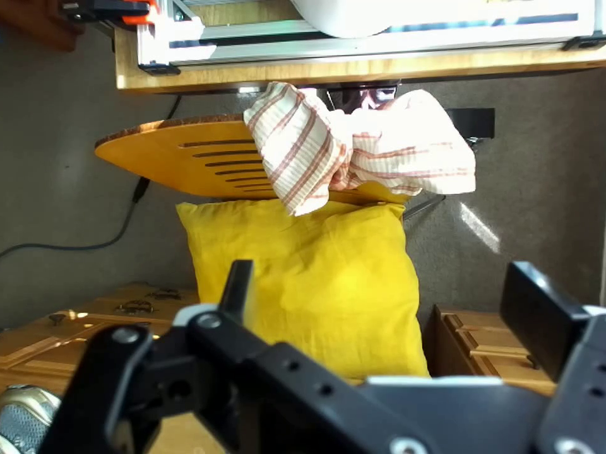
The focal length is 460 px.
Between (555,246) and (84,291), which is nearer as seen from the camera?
(555,246)

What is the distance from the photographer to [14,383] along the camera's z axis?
0.620 m

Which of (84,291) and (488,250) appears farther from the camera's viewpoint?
(84,291)

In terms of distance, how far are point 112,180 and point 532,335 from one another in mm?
1385

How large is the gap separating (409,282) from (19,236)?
123.3 centimetres

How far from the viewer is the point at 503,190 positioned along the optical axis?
1245 mm

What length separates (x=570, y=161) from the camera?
121.8 centimetres

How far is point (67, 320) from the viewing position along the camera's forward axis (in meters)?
0.903

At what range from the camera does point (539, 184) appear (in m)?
1.232

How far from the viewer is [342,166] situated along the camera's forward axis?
0.526 m

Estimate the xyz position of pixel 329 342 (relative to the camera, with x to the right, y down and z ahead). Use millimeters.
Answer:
(44, 193, 775)

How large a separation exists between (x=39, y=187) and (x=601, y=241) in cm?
159.9

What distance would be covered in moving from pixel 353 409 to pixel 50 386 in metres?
0.662

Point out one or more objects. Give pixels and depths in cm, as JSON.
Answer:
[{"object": "striped cloth", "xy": [298, 145], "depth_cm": 49.7}, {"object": "wooden chair", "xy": [166, 154], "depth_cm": 56.9}, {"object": "yellow cushion", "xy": [317, 272], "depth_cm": 77.4}]

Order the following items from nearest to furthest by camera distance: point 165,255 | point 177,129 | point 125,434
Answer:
1. point 125,434
2. point 177,129
3. point 165,255

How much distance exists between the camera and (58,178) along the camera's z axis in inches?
54.59

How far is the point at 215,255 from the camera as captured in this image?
819mm

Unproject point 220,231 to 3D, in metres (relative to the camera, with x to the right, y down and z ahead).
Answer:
(-0.149, 0.009, 0.829)
